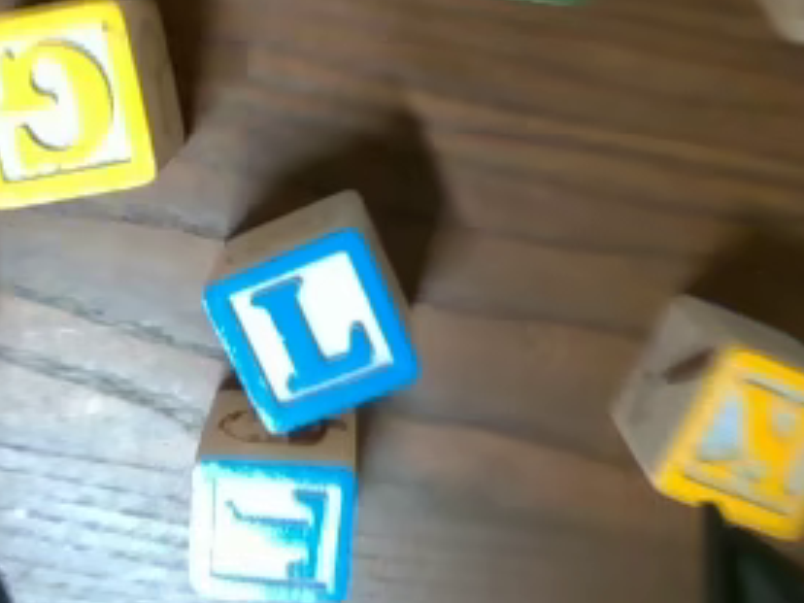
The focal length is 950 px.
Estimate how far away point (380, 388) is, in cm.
16.7
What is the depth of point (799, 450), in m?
0.169
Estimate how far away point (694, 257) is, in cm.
19.0
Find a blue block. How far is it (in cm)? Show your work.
Pixel: (272, 508)
Endpoints: (193, 527), (350, 537)
Size in the image = sqrt((350 - 193)**2 + (537 - 527)**2) = 157 px
Actual size ~ 2.9 cm
Depth = focal length * actual size / size in the image = 950 * 2.9 / 157 = 17.5 cm
